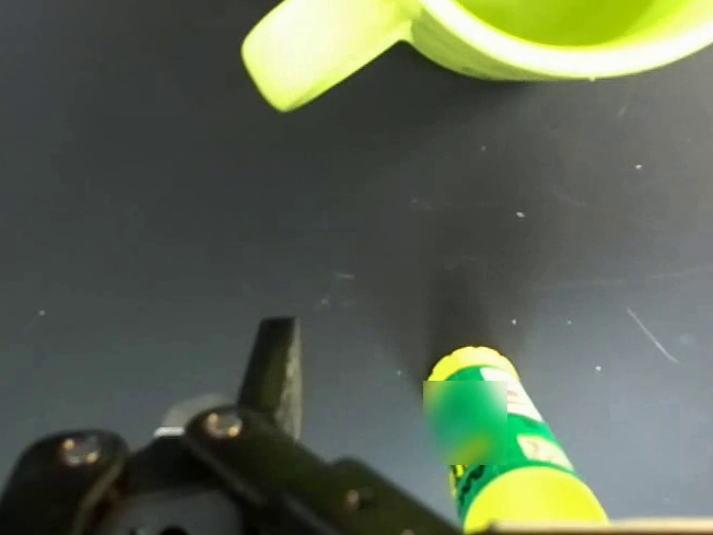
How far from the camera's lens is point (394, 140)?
0.808ft

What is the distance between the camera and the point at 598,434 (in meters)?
0.266

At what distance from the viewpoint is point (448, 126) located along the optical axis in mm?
245

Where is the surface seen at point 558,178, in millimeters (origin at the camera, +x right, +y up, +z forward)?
(63, 28, 248)

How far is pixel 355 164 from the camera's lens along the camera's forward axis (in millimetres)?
248

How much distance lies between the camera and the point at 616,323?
0.846 feet

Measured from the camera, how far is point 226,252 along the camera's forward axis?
0.835ft

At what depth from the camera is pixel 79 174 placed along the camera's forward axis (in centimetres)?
25.1

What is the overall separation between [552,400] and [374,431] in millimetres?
60

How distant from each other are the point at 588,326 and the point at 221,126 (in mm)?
133

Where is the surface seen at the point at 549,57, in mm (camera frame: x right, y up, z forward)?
(36, 39, 147)

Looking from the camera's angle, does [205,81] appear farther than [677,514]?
No

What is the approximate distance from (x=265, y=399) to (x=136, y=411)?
0.155m

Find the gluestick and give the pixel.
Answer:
[523, 441]

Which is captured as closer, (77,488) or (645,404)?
(77,488)

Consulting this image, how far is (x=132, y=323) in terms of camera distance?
260 mm

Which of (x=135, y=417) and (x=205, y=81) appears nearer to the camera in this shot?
(x=205, y=81)

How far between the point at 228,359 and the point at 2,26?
4.83 inches
